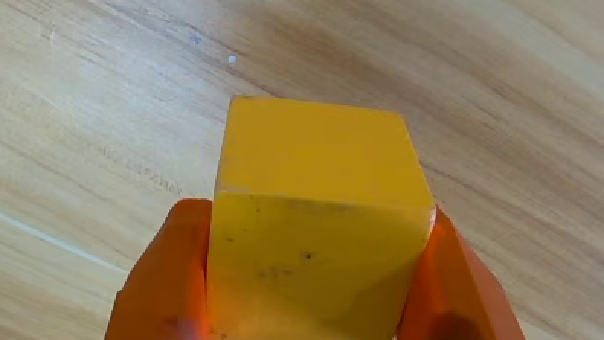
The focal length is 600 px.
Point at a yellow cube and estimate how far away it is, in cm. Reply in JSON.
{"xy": [324, 205], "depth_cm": 11.8}
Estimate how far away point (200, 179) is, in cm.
23.1
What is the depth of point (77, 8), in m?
0.20
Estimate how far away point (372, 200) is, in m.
0.12
